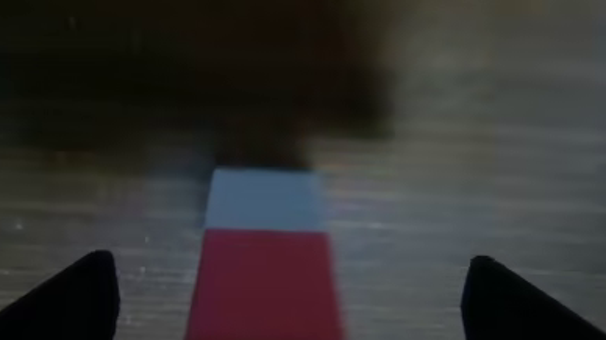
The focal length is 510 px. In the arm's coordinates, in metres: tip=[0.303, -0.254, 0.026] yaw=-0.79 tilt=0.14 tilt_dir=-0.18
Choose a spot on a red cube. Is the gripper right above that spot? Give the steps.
Red cube: at (263, 301)
Spot straight below the gripper: (280, 220)
Offset right in the image ~ -0.004 m
Offset up in the image ~ 0.006 m, after correcting for the viewing angle (in raw pixels, the point is below the landing spot)
Image right, in the arm's axes = (cos(yaw), sin(yaw)) = (cos(-0.79), sin(-0.79)) = (0.704, -0.710)
Image up, in the arm's axes = (-sin(yaw), cos(yaw)) = (0.710, 0.704)
Move = offset right * image right + offset up * image up = -0.004 * (0.704, -0.710) + 0.006 * (0.710, 0.704) = (0.001, 0.007) m
New position = tip + move = (0.303, -0.254) + (0.001, 0.007) = (0.304, -0.247) m
Distance to move = sqrt(0.001**2 + 0.007**2) = 0.007 m
Lined up (within 0.02 m)? 0.007 < 0.02, so yes
